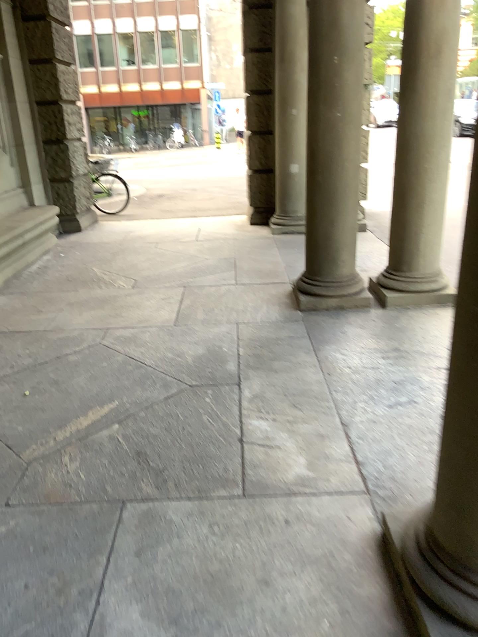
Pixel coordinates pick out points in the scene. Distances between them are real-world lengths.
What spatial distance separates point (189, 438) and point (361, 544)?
1001 mm

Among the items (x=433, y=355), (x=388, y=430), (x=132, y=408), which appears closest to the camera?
(x=388, y=430)

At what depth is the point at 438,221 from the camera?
4.08 m

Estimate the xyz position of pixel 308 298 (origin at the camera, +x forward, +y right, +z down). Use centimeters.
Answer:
(421, 56, -10)

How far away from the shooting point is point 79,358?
11.5 ft

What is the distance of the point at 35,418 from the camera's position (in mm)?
2820

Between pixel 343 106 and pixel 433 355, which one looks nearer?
pixel 433 355

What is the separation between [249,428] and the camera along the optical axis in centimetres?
266

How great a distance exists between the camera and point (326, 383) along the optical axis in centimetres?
308

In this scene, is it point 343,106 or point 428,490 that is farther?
point 343,106

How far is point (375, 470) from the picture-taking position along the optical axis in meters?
2.30

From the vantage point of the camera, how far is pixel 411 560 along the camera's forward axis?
5.35ft

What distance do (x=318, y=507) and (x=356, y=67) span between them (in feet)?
9.78

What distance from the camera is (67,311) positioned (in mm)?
4379

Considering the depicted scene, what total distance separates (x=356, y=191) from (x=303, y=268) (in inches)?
29.1

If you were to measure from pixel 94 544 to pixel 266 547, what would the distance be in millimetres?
629

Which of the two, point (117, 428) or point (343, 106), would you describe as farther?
point (343, 106)

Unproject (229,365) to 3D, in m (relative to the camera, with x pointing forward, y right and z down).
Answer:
(3.34, -0.06, 0.34)

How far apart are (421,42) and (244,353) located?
2.49 meters

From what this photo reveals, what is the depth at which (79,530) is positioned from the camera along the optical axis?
2023mm

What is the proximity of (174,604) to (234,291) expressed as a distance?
10.5 feet

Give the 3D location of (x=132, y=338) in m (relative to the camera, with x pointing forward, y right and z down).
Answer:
(3.80, -0.76, 0.19)

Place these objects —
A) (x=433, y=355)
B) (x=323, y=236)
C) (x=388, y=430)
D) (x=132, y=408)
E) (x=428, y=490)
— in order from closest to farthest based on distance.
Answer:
1. (x=428, y=490)
2. (x=388, y=430)
3. (x=132, y=408)
4. (x=433, y=355)
5. (x=323, y=236)
